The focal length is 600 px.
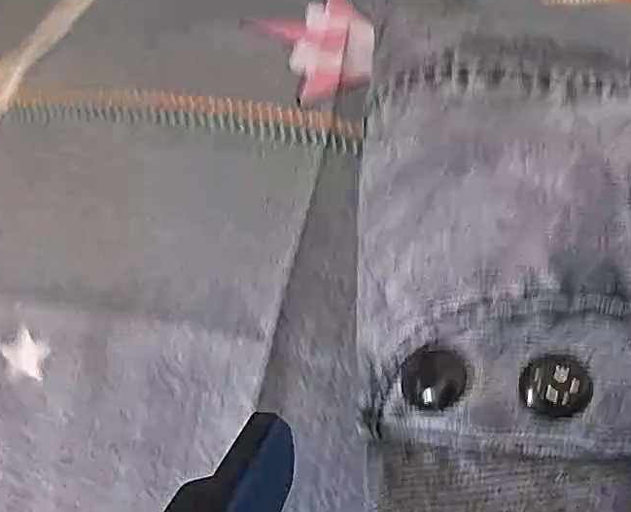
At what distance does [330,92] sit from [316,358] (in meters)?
0.138

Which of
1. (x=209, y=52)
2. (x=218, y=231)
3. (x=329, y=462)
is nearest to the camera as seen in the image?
(x=329, y=462)

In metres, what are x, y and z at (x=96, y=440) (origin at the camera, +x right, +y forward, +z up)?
(-0.072, 0.176, -0.056)

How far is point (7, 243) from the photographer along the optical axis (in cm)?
21.6

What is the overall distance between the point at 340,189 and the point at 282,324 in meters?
0.068

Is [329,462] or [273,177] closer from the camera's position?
[329,462]

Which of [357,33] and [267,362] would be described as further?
[357,33]

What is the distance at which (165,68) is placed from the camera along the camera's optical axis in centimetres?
28.4

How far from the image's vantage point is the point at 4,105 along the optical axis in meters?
0.264

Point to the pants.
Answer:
(570, 339)

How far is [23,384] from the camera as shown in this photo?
0.606 ft

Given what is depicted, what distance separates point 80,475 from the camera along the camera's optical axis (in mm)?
169

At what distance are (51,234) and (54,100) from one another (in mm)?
82

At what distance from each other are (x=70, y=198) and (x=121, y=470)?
113mm

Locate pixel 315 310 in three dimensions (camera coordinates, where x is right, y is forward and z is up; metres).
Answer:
(0.000, 0.211, -0.019)

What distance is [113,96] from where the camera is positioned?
270 mm

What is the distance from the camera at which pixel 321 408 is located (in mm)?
189

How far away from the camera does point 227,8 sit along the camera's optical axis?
320mm
